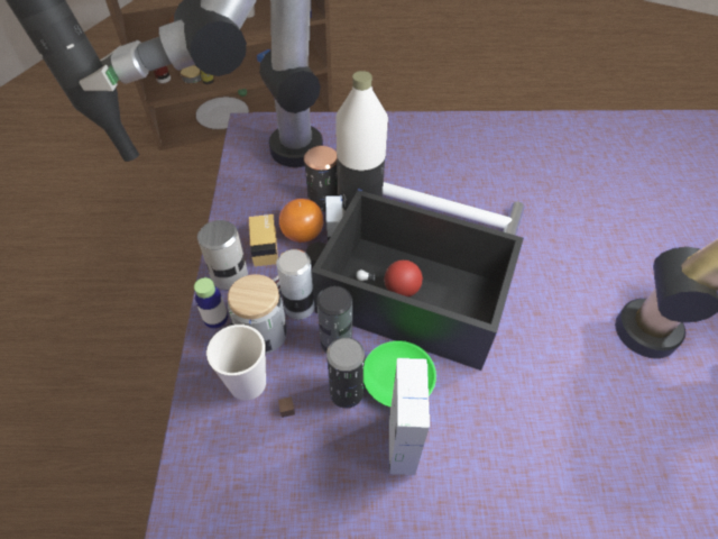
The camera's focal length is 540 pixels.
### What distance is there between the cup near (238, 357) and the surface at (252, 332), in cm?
About 7.5cm, straight-line.

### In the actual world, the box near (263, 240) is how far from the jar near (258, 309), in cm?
I get 21.6cm.

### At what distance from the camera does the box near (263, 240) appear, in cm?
I'd estimate 99.3cm.

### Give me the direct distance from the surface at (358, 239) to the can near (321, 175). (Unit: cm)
About 14.0cm.

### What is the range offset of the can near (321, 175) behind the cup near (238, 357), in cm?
Roughly 16.5cm farther from the camera.

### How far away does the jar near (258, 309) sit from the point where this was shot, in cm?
About 81.0cm.

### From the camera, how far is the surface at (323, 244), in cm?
It's about 101.8cm away.

